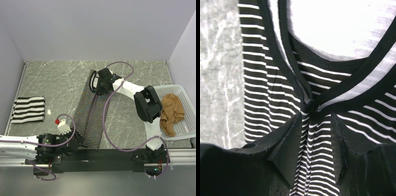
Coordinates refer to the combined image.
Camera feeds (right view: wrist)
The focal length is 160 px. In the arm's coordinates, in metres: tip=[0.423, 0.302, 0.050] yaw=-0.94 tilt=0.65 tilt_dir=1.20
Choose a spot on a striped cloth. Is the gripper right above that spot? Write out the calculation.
Striped cloth: at (383, 106)
Going straight down, the gripper lands at: (324, 108)
Gap right in the picture ~ 0.057 m
Gap up in the picture ~ 0.009 m
Picture right, in the arm's axes = (cos(yaw), sin(yaw)) = (cos(-0.94), sin(-0.94)) = (0.590, -0.808)
Picture up, in the arm's axes = (-sin(yaw), cos(yaw)) = (0.808, 0.590)
Move = gap right * picture right + gap up * picture up = 0.057 * (0.590, -0.808) + 0.009 * (0.808, 0.590) = (0.041, -0.041) m
New position = tip + move = (0.423, 0.302) + (0.041, -0.041) = (0.464, 0.261) m
Distance to move = sqrt(0.041**2 + (-0.041)**2) = 0.058 m
Lined up (within 0.02 m)? 0.058 >= 0.02, so no
